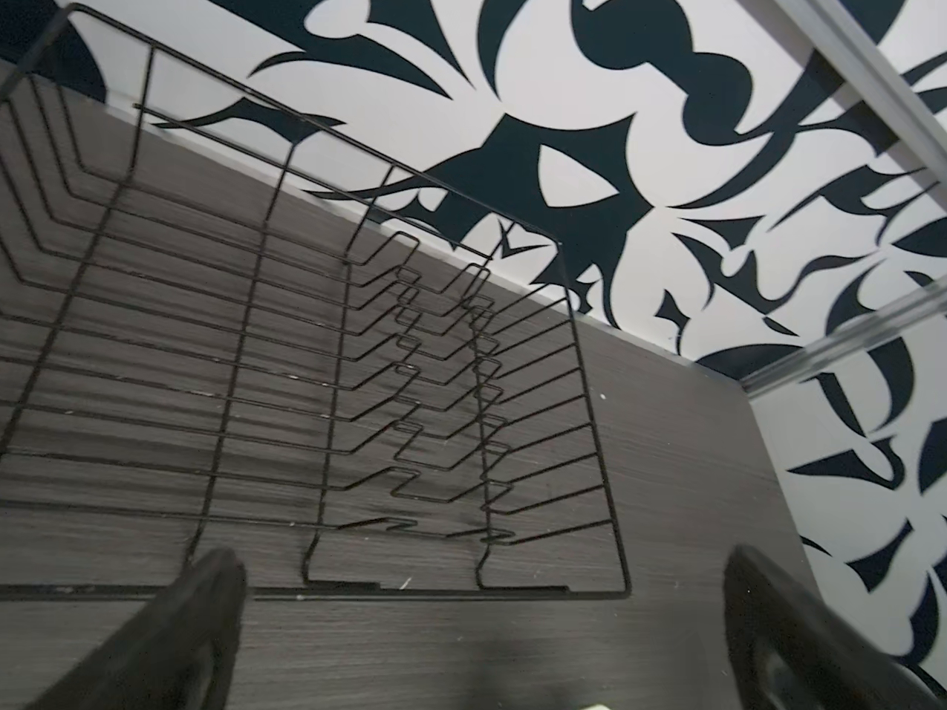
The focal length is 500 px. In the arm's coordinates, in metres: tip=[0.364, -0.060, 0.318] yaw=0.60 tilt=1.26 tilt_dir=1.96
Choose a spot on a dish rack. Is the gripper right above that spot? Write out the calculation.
Dish rack: pixel (130, 361)
Where the gripper would land: (183, 703)
Offset right in the picture ≈ -0.100 m
Offset up in the picture ≈ 0.175 m
Picture right, in the arm's axes = (cos(yaw), sin(yaw)) = (cos(0.60), sin(0.60)) = (0.825, 0.565)
Picture up, in the arm's axes = (-sin(yaw), cos(yaw)) = (-0.565, 0.825)
Move = offset right × picture right + offset up × picture up = -0.100 × (0.825, 0.565) + 0.175 × (-0.565, 0.825) = (-0.181, 0.088) m
Target = tip + move = (0.364, -0.060) + (-0.181, 0.088) = (0.183, 0.028) m
Length of the move = √((-0.181)² + 0.088²) = 0.201 m
Lined up (within 0.02 m)? 0.201 ≥ 0.02, so no
